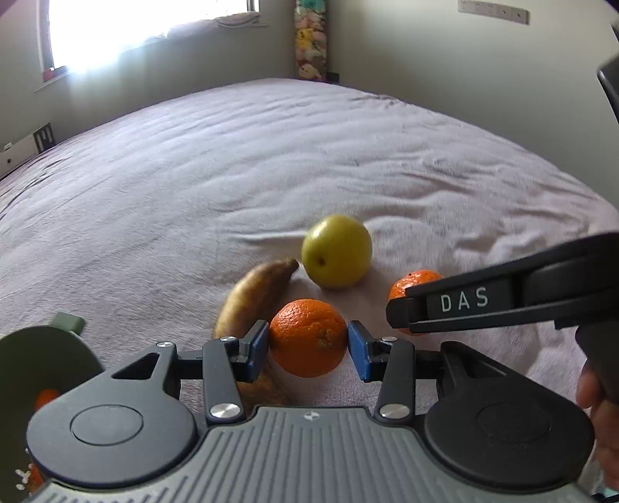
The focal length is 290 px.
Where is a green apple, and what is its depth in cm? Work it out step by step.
Pixel: (337, 251)
Edge pixels: (335, 214), (335, 289)
Size in pixels = 289 - 214 = 75 px
Actual size: about 6.1 cm
Depth = focal length * actual size / size in pixels = 290 * 6.1 / 75 = 23.6 cm
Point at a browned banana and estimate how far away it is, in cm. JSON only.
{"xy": [253, 298], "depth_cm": 21.2}
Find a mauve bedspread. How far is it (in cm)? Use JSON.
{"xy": [232, 162], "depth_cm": 46.1}
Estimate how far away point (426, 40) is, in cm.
127.1
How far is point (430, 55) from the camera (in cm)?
131.9
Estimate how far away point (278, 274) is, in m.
0.234
